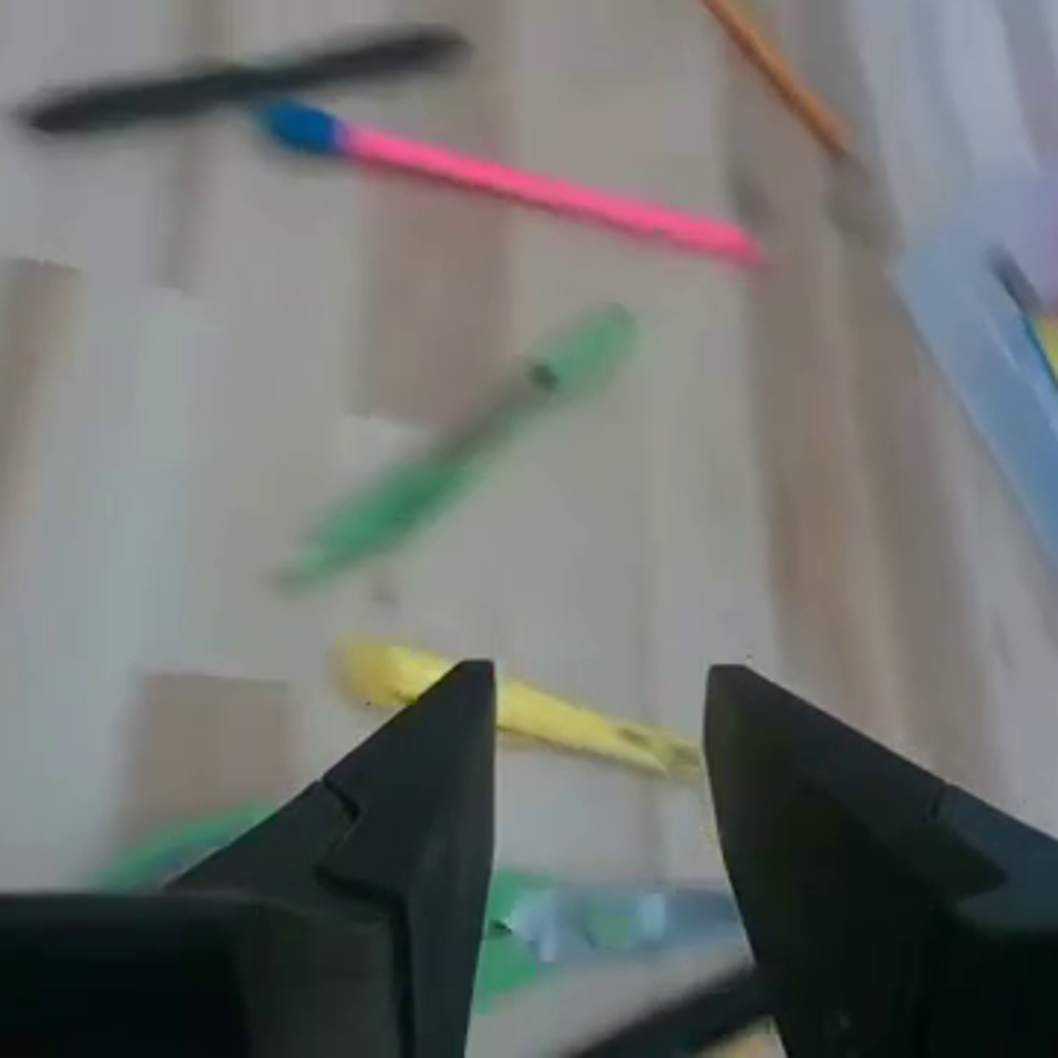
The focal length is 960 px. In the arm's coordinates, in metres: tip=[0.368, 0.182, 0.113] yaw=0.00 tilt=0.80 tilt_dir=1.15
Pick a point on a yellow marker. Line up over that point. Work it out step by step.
Yellow marker: pixel (389, 674)
Going straight down, the gripper lands at: (344, 797)
Gap right in the picture ≈ 0.007 m
Gap up in the picture ≈ 0.028 m
Picture right, in the arm's axes = (cos(yaw), sin(yaw)) = (cos(0.00), sin(0.00)) = (1.000, 0.000)
Picture up, in the arm's axes = (-sin(yaw), cos(yaw)) = (0.000, 1.000)
Move = gap right × picture right + gap up × picture up = 0.007 × (1.000, 0.000) + 0.028 × (0.000, 1.000) = (0.007, 0.028) m
New position = tip + move = (0.368, 0.182) + (0.007, 0.028) = (0.375, 0.210) m
Distance to move = √(0.007² + 0.028²) = 0.029 m
Already lined up (within 0.02 m)? 0.029 ≥ 0.02, so no
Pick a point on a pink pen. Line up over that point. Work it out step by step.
Pink pen: pixel (307, 127)
Going straight down, the gripper lands at: (344, 797)
Gap right in the picture ≈ -0.024 m
Gap up in the picture ≈ 0.184 m
Picture right, in the arm's axes = (cos(yaw), sin(yaw)) = (cos(0.00), sin(0.00)) = (1.000, 0.000)
Picture up, in the arm's axes = (-sin(yaw), cos(yaw)) = (0.000, 1.000)
Move = gap right × picture right + gap up × picture up = -0.024 × (1.000, 0.000) + 0.184 × (0.000, 1.000) = (-0.024, 0.184) m
New position = tip + move = (0.368, 0.182) + (-0.024, 0.184) = (0.344, 0.366) m
Distance to move = √((-0.024)² + 0.184²) = 0.186 m
Already lined up (within 0.02 m)? 0.186 ≥ 0.02, so no
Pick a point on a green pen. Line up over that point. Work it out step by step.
Green pen: pixel (365, 527)
Going straight down, the gripper lands at: (344, 797)
Gap right in the picture ≈ 0.000 m
Gap up in the picture ≈ 0.065 m
Picture right, in the arm's axes = (cos(yaw), sin(yaw)) = (cos(0.00), sin(0.00)) = (1.000, 0.000)
Picture up, in the arm's axes = (-sin(yaw), cos(yaw)) = (0.000, 1.000)
Move = gap right × picture right + gap up × picture up = 0.000 × (1.000, 0.000) + 0.065 × (0.000, 1.000) = (0.000, 0.065) m
New position = tip + move = (0.368, 0.182) + (0.000, 0.065) = (0.368, 0.247) m
Distance to move = √(0.000² + 0.065²) = 0.065 m
Already lined up (within 0.02 m)? 0.065 ≥ 0.02, so no
